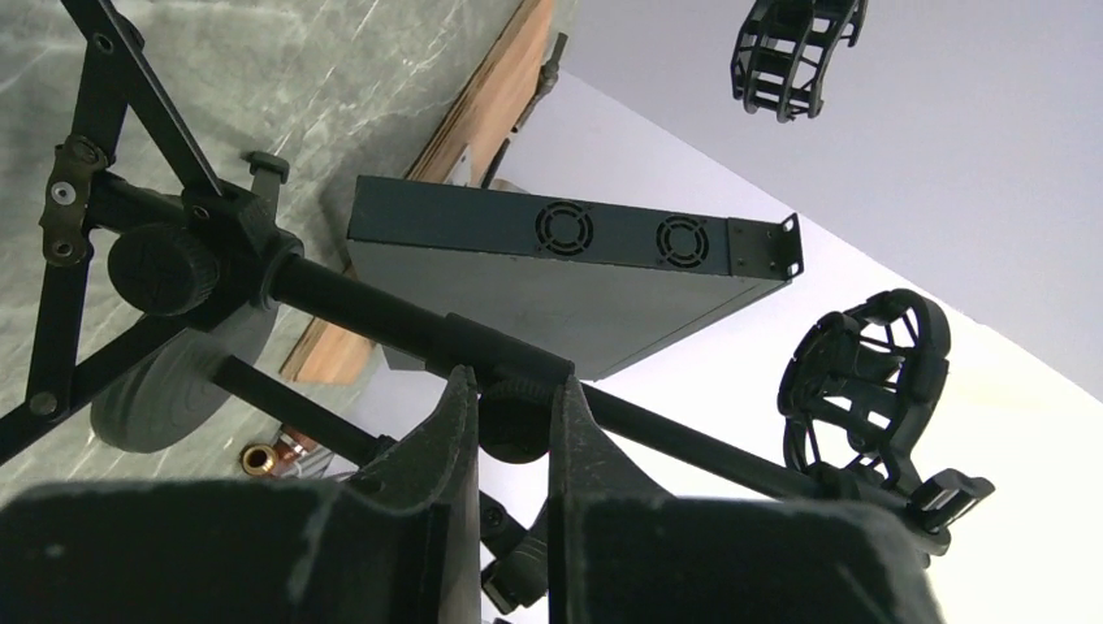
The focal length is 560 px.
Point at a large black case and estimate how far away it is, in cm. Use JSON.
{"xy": [595, 278], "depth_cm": 37.9}
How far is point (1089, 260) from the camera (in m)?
0.773
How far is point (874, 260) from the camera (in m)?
0.994
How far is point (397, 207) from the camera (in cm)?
33.4
